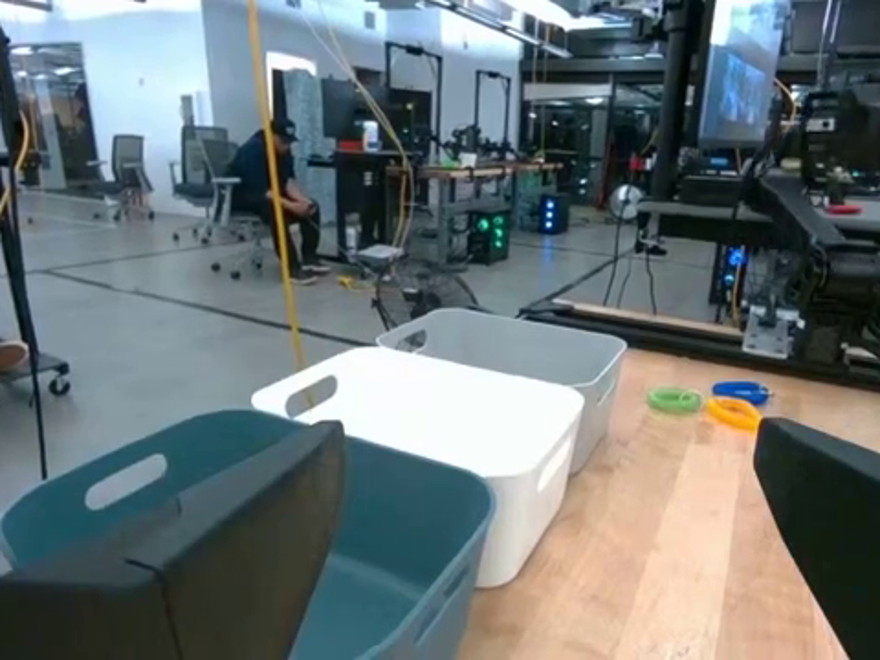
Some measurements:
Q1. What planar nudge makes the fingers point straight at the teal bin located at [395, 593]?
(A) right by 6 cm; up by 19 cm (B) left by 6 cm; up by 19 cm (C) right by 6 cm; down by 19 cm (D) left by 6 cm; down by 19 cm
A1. D

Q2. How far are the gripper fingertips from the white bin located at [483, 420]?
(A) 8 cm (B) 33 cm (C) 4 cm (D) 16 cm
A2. B

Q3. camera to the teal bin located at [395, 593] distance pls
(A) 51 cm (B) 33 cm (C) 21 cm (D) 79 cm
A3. B

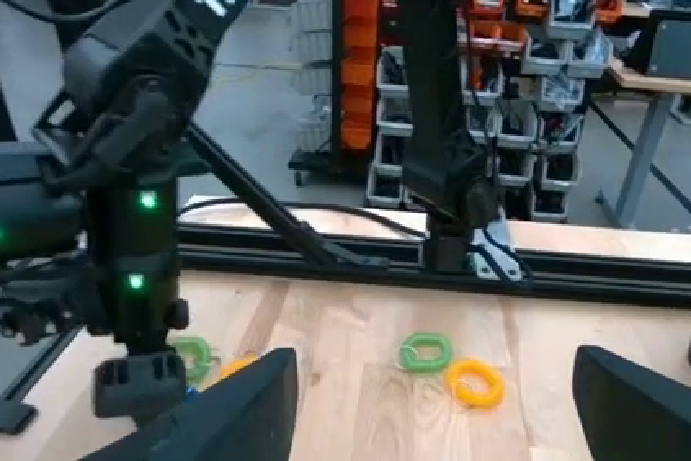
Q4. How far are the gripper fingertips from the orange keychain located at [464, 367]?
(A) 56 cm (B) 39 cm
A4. B

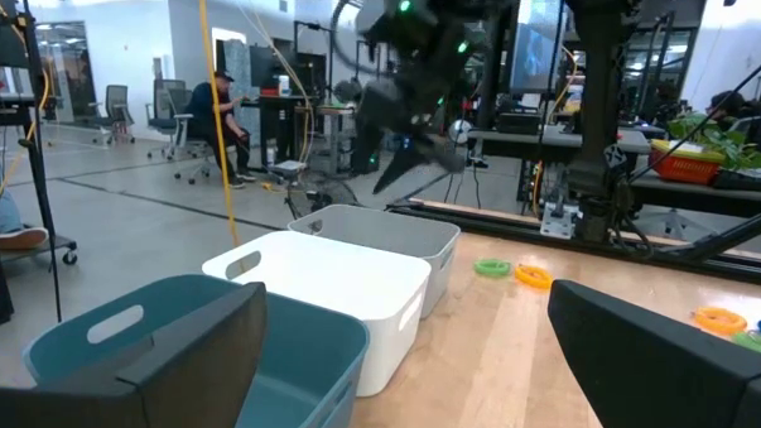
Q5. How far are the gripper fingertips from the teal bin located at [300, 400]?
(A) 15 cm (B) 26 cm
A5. B

